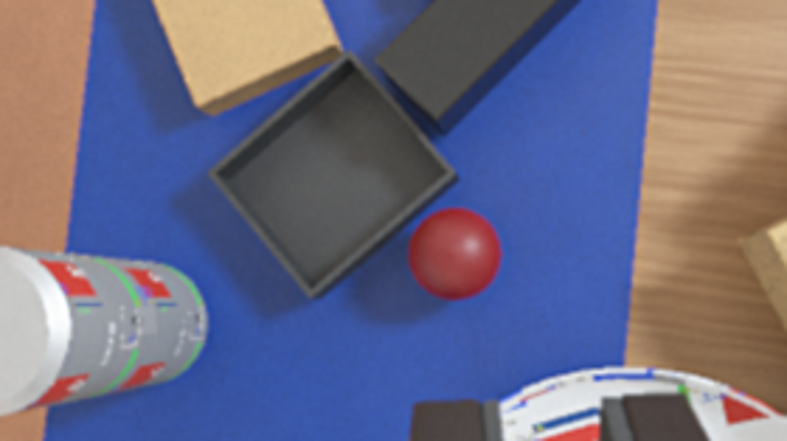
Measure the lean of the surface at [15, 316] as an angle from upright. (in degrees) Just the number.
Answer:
90
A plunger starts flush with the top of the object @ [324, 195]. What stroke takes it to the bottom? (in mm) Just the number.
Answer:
21
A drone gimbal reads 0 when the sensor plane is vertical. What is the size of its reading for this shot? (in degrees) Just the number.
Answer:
80
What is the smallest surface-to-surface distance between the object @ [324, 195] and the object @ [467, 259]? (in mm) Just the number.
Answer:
6
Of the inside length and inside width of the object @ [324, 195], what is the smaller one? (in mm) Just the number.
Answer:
64
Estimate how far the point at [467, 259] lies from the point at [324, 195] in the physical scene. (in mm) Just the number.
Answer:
79
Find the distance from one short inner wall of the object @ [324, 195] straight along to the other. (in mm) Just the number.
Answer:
75
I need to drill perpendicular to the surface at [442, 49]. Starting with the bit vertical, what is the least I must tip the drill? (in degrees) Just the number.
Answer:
0
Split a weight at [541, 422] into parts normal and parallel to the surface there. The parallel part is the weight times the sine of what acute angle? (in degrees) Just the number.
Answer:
26
